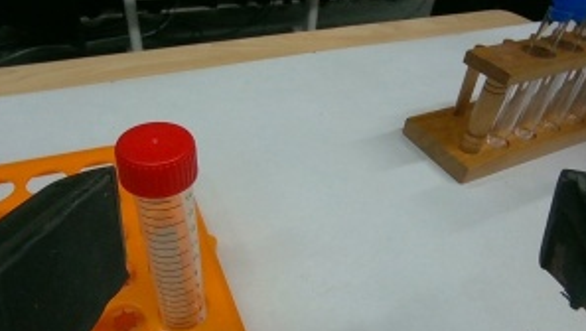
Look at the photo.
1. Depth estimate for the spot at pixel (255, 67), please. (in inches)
Around 16.3 inches.
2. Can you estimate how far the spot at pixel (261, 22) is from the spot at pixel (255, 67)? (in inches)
71.8 inches
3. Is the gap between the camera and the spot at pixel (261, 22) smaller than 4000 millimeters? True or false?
true
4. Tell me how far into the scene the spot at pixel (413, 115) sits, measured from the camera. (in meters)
It's roughly 0.367 meters from the lens.
